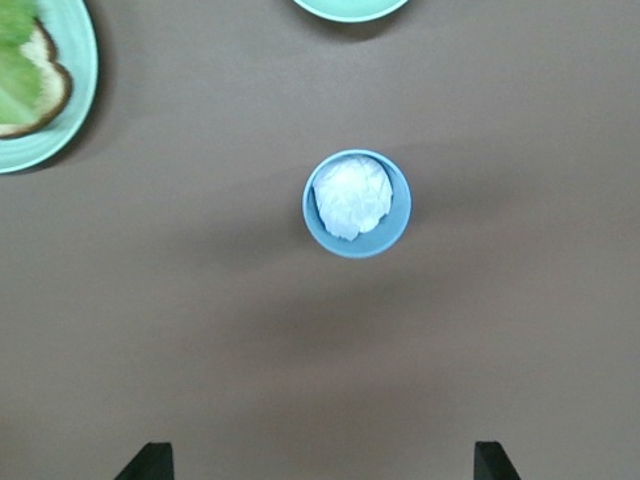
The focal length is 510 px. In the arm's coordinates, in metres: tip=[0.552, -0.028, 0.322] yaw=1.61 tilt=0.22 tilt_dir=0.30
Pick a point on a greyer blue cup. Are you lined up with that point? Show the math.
Greyer blue cup: pixel (356, 203)
Going straight down, the gripper lands at: (326, 253)
Gap right in the picture: about 0.026 m
Gap up in the picture: about 0.031 m
Picture right, in the arm's axes = (cos(yaw), sin(yaw)) = (cos(1.61), sin(1.61)) = (-0.039, 0.999)
Picture up, in the arm's axes = (-sin(yaw), cos(yaw)) = (-0.999, -0.039)
Move = gap right * picture right + gap up * picture up = 0.026 * (-0.039, 0.999) + 0.031 * (-0.999, -0.039) = (-0.032, 0.025) m
Target = tip + move = (0.552, -0.028) + (-0.032, 0.025) = (0.520, -0.003) m
Length of the move = sqrt((-0.032)^2 + 0.025^2) = 0.041 m
Lined up (within 0.02 m)? 0.041 >= 0.02, so no
